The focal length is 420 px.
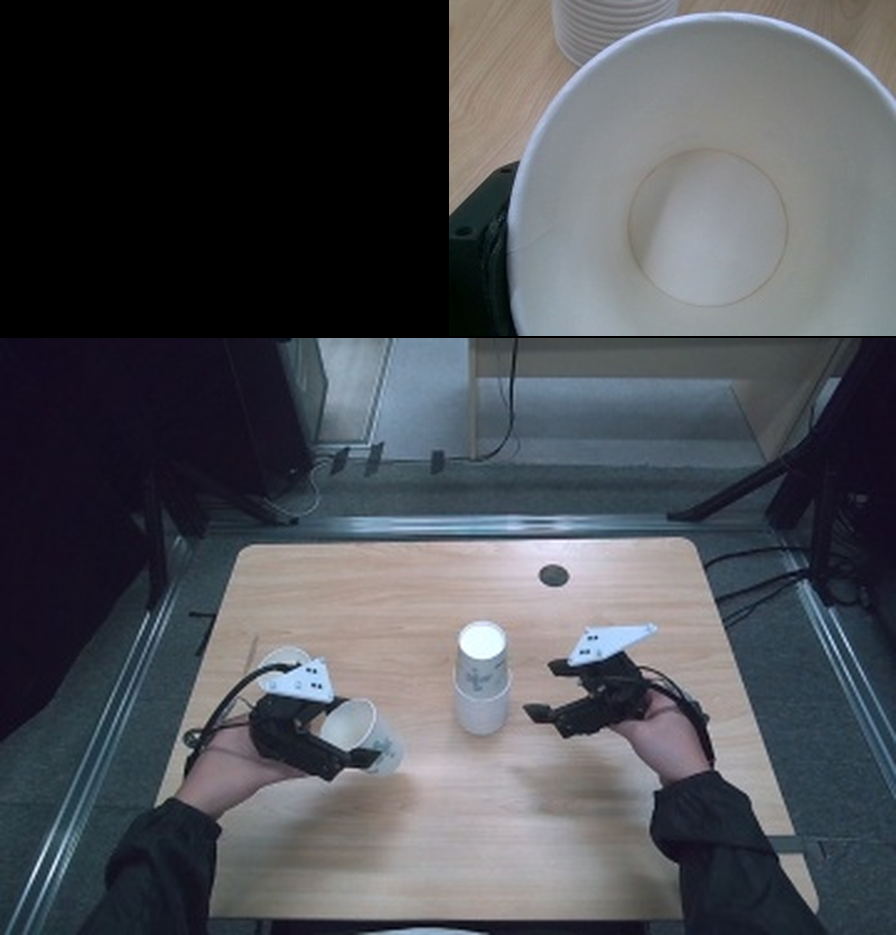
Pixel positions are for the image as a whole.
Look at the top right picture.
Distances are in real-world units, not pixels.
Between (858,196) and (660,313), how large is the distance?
0.172 feet

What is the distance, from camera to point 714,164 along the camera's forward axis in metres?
0.115

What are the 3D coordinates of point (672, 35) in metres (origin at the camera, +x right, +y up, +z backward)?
(0.000, 0.024, -0.076)

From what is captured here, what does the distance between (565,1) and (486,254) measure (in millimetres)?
175

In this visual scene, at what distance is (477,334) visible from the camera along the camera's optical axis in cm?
7.0

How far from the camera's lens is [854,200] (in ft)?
0.282

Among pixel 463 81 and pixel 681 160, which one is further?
pixel 463 81

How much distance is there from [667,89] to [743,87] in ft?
0.053

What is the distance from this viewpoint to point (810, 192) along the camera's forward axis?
0.097m

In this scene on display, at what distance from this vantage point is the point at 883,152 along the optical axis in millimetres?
77

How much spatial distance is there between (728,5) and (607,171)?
233 millimetres

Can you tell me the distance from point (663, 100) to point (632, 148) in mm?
14

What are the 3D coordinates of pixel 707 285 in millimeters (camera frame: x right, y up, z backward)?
(9, -32, -115)

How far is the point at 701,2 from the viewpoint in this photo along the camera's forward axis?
0.944 feet

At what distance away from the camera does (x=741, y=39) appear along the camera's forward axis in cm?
7.9

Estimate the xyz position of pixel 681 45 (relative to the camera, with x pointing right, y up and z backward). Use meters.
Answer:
(0.002, 0.023, -0.079)

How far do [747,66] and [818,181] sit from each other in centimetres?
3.1

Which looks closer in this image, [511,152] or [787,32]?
[787,32]

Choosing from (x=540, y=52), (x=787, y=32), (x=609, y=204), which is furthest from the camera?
(x=540, y=52)

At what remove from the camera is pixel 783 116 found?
0.092m

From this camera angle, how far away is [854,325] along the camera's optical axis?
3.16 inches

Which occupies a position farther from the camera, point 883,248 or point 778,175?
point 778,175

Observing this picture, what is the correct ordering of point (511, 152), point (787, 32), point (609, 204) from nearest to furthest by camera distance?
point (787, 32), point (609, 204), point (511, 152)
